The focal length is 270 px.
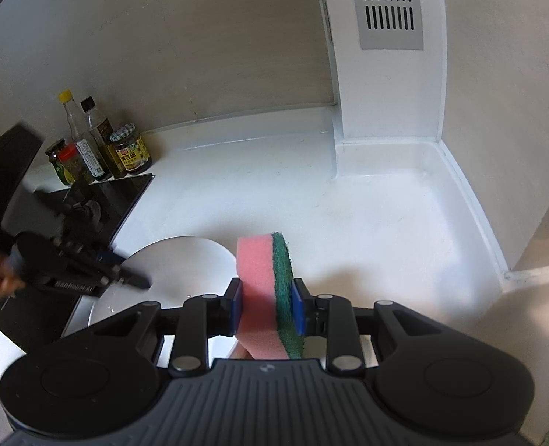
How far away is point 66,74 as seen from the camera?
448mm

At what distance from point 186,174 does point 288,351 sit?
1.366ft

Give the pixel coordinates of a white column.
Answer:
[384,91]

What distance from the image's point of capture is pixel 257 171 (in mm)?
440

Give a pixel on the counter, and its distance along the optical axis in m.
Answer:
(347, 219), 0.330 m

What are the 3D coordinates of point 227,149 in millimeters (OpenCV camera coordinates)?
(-90, -142, 514)

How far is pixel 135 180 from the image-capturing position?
50.4 cm

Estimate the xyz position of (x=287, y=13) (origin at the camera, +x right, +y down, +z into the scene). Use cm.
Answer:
(2.2, -33.9, 35.1)

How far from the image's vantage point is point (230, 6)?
34.8 cm

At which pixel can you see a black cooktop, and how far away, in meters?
(115, 201), 0.463 meters

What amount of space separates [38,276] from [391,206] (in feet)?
1.242

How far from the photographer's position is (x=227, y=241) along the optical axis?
34.2 cm

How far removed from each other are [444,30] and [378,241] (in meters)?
0.272

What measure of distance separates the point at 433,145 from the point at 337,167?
14.4cm

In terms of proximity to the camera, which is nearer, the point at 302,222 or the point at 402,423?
the point at 402,423

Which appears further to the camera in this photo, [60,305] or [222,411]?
[60,305]

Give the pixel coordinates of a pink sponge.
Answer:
(255, 293)

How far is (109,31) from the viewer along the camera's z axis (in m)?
0.378

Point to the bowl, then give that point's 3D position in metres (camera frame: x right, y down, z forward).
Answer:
[178,271], at (-0.100, 0.051, 0.272)

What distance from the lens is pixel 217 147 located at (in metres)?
0.530

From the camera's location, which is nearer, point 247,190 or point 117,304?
point 117,304

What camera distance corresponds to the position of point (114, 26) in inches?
14.64
